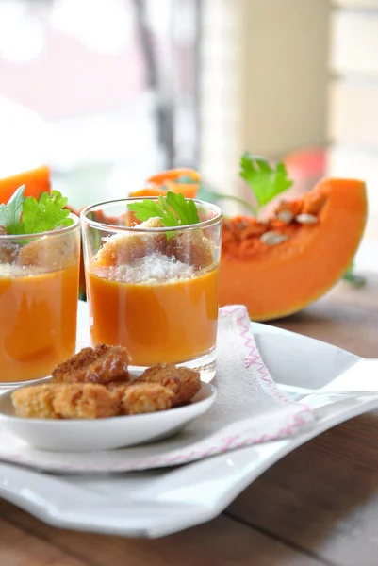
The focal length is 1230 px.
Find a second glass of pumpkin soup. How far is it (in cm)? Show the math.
Position in the image: (155, 279)
Edges: (136, 198), (173, 362)
Size in the image = √((173 - 136)² + (362 - 198)²) = 168 px
Actual size ≈ 8.7 cm
Distance = focal length × actual size / size in the image = 1230 × 8.7 / 168 = 63.7 cm
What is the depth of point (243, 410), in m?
0.589
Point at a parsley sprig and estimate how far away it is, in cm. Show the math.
Position in the image: (167, 209)
Edges: (127, 206), (197, 212)
Size in the image = √((197 - 127)² + (212 - 206)²) = 70 px
Actual size ≈ 3.7 cm
Distance = focal length × actual size / size in the image = 1230 × 3.7 / 70 = 65.0 cm
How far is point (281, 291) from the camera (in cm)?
80.1
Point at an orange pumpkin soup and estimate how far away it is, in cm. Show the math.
Position in the image: (155, 316)
Edges: (90, 310), (216, 321)
Size in the image = √((216 - 90)² + (321 - 310)²) = 126 px
Actual size ≈ 6.5 cm
Distance = focal length × actual size / size in the image = 1230 × 6.5 / 126 = 63.5 cm
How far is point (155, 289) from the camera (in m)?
0.627
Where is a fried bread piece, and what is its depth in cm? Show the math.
Position in the image: (65, 401)
Edges: (12, 401), (117, 402)
Size in the image = √((117 - 12)² + (402 - 401)²) = 105 px
Actual size ≈ 4.6 cm
Distance = focal length × actual size / size in the image = 1230 × 4.6 / 105 = 53.9 cm
